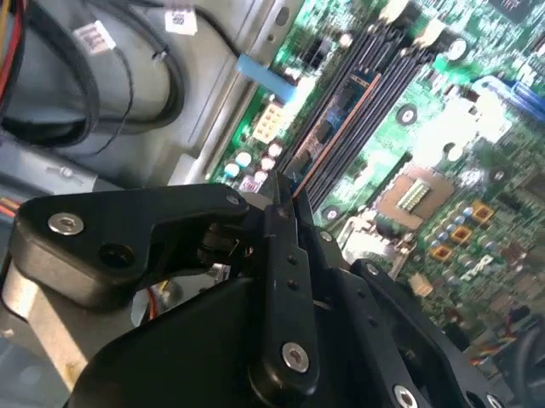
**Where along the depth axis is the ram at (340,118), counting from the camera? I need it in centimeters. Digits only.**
18.3

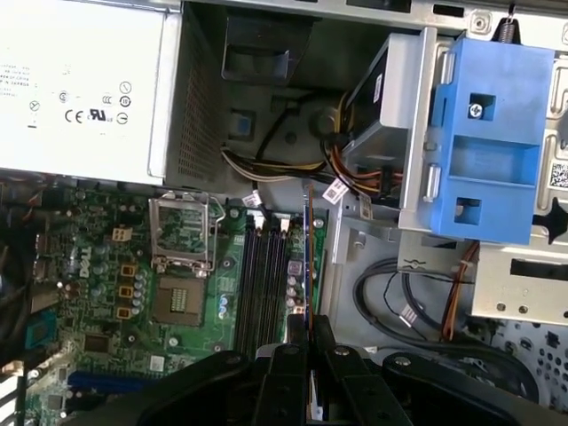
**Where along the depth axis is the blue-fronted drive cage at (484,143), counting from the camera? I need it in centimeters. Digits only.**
14.9

